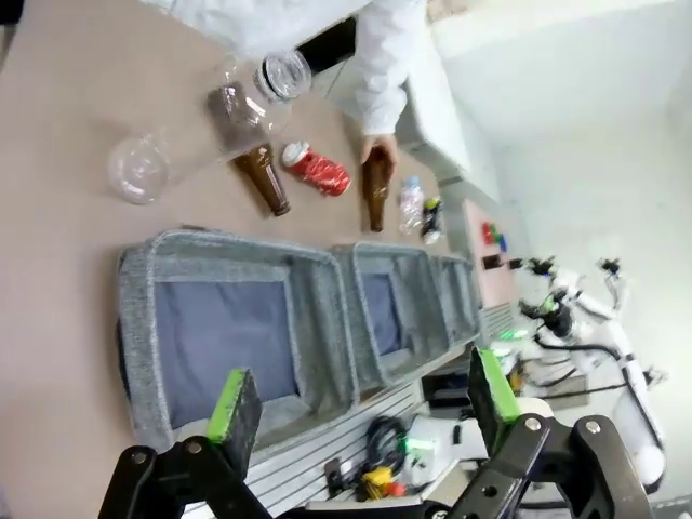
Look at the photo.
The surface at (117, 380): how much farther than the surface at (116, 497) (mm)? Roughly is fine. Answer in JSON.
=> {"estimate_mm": 249}
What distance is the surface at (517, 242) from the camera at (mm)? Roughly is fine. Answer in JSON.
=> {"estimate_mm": 3296}
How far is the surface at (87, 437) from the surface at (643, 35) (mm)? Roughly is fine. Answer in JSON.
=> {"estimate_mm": 2862}
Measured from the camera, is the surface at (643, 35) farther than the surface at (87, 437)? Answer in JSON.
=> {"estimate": true}
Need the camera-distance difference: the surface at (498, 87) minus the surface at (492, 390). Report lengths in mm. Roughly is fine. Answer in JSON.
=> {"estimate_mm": 2194}
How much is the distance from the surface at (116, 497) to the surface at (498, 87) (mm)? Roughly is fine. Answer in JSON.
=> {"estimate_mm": 2781}
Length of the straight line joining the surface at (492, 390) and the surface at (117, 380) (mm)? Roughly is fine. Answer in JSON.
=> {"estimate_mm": 345}
